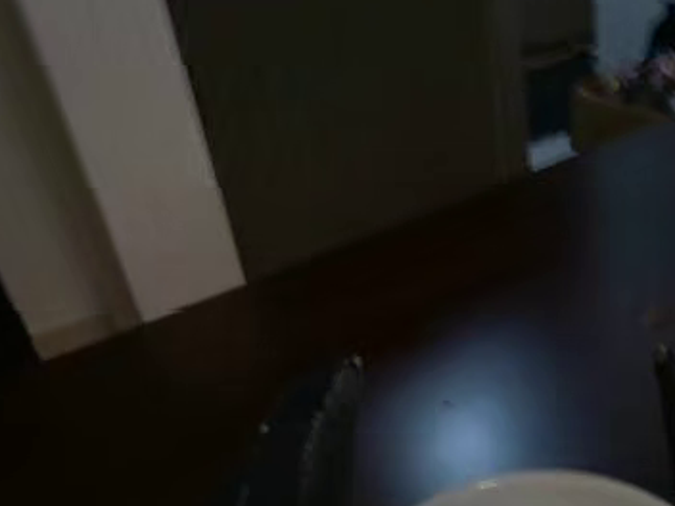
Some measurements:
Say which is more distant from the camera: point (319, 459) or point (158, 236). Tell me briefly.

Point (158, 236), by depth.

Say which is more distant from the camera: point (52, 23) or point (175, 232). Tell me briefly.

Point (175, 232), by depth.

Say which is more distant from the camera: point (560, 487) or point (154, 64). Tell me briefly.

Point (154, 64), by depth.

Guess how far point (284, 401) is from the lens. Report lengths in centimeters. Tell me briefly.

Depth: 9.5 centimeters.

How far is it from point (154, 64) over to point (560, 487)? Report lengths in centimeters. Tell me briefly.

Estimated: 64.7 centimeters.

